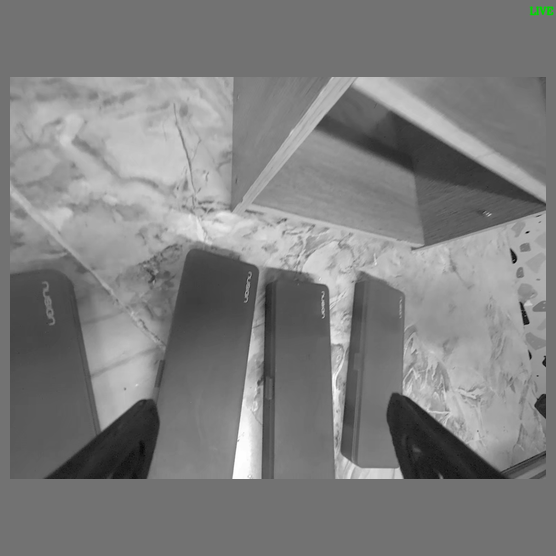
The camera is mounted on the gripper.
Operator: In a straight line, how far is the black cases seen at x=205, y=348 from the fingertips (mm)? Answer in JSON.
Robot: {"value_mm": 117}
